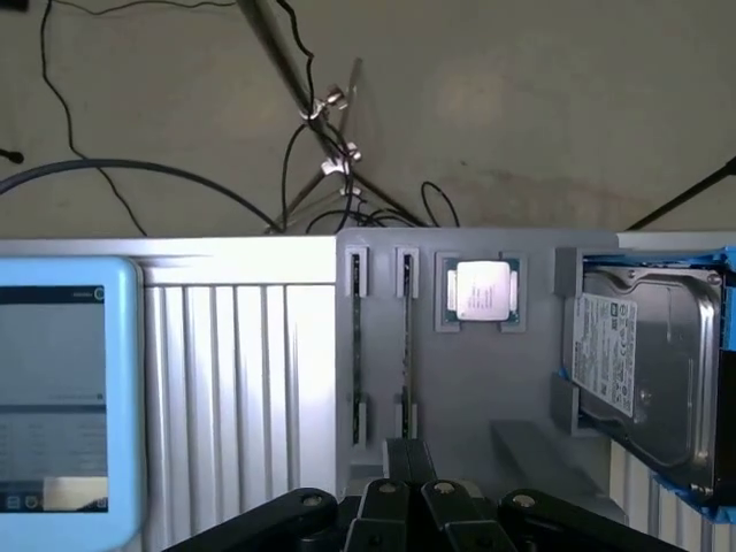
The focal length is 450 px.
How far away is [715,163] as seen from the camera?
3.801 feet

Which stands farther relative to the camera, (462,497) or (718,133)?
(718,133)

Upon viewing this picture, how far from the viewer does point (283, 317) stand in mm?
350

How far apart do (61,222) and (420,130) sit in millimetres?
998

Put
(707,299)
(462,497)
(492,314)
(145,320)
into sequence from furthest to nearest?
(145,320) > (492,314) > (707,299) > (462,497)

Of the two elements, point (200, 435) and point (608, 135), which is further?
point (608, 135)

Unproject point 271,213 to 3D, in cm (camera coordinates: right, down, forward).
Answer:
(-25.1, -17.9, 119.5)

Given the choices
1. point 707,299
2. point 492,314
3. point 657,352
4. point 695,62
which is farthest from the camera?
point 695,62

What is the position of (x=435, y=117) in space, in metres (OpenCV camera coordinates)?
(0.178, -0.427, 1.179)

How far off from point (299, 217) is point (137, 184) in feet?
1.526

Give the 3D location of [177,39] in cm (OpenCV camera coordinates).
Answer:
(-50.4, -64.3, 119.3)

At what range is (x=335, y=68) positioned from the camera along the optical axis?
1183mm

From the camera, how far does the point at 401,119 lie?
1180 mm

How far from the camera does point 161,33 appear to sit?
3.916ft

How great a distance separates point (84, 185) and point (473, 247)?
4.077ft

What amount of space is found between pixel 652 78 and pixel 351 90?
0.782 metres

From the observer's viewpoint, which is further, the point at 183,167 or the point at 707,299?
the point at 183,167

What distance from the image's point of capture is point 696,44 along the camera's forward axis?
115.3cm

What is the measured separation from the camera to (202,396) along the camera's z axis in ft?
1.158

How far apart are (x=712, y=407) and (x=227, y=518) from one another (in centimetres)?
33.3

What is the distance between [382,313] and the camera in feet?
1.107

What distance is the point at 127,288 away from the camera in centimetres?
31.8

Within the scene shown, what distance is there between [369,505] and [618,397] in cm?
20.9
